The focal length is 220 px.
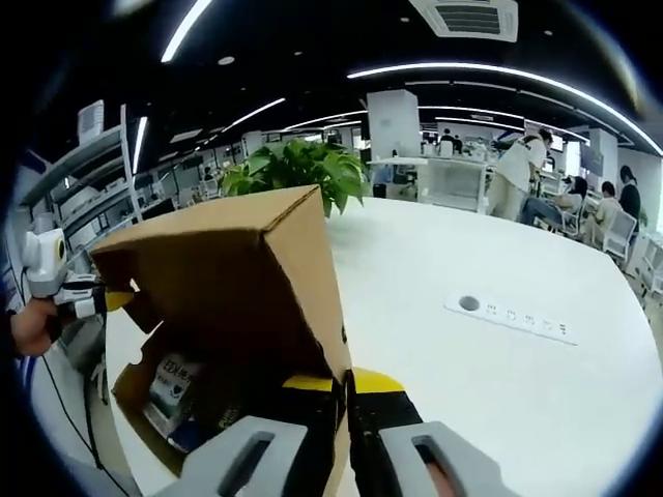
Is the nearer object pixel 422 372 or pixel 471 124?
pixel 422 372

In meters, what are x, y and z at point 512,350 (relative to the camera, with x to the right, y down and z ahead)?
(0.258, 0.128, 0.241)

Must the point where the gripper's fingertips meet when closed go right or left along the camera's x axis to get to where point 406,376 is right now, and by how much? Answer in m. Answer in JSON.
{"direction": "right", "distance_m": 0.072}

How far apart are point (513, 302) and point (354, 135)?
19.462 feet

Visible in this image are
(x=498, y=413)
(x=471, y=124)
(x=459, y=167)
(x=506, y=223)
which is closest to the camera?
(x=498, y=413)

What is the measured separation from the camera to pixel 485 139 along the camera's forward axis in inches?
168.91

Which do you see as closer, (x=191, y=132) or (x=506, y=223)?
(x=506, y=223)

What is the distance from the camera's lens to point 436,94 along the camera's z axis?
397.1cm

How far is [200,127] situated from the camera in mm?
3931

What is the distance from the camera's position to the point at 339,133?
16.775 feet

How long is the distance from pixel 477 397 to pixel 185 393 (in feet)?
1.14

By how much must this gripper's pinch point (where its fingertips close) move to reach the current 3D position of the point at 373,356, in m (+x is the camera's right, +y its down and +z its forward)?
(0.032, 0.071, 0.158)

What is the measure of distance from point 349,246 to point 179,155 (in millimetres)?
6397

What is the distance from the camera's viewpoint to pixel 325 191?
0.51 m

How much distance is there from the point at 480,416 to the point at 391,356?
152 mm

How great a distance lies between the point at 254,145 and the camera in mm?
5239

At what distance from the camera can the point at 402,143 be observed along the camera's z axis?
4611mm

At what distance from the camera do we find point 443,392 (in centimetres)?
21.8

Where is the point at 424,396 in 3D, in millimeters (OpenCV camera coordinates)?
(100, 159, 220)

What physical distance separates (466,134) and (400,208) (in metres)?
5.90

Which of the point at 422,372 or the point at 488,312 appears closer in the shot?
the point at 422,372

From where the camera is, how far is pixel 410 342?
0.975ft

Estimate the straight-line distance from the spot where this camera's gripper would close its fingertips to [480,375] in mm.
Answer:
218

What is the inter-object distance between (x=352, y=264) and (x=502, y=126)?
6.67 metres

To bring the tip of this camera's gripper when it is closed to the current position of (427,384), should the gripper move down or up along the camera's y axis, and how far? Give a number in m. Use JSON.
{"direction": "down", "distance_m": 0.094}

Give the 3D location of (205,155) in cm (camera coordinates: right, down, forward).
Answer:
(-379.6, -307.2, 463.5)

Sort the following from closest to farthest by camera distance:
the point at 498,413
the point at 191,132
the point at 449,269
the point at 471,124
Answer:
the point at 498,413 < the point at 449,269 < the point at 191,132 < the point at 471,124
